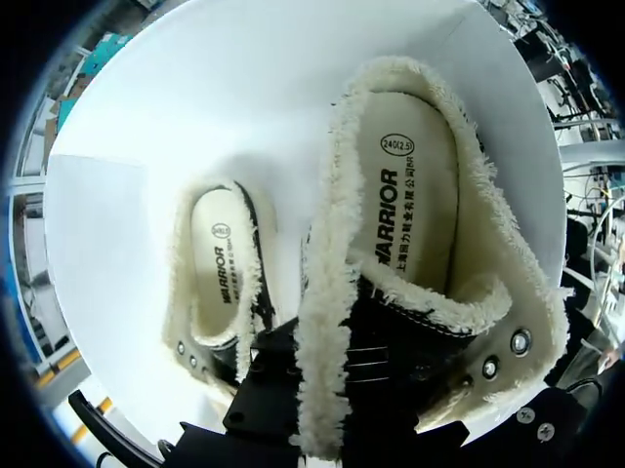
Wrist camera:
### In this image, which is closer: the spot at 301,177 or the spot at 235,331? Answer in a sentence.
The spot at 235,331 is nearer.

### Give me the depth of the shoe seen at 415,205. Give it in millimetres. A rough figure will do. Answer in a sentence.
Its depth is about 115 mm.

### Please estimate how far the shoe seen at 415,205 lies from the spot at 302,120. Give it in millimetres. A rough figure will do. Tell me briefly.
approx 124 mm

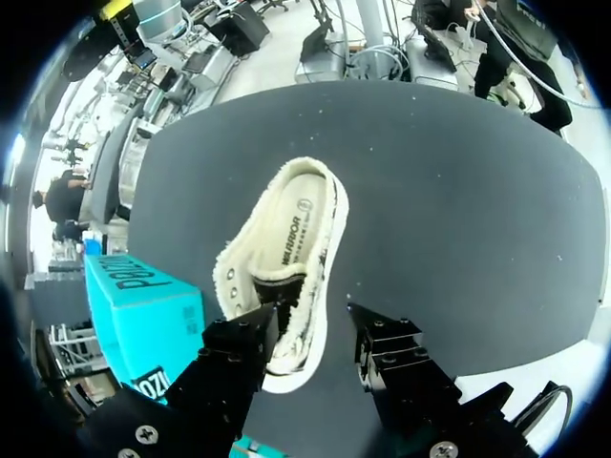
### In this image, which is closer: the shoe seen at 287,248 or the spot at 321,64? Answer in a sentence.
The shoe seen at 287,248 is nearer.

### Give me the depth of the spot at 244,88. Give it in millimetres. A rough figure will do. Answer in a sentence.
Its depth is about 1255 mm.

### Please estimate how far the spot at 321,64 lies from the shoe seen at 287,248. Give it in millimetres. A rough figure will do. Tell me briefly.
approx 973 mm

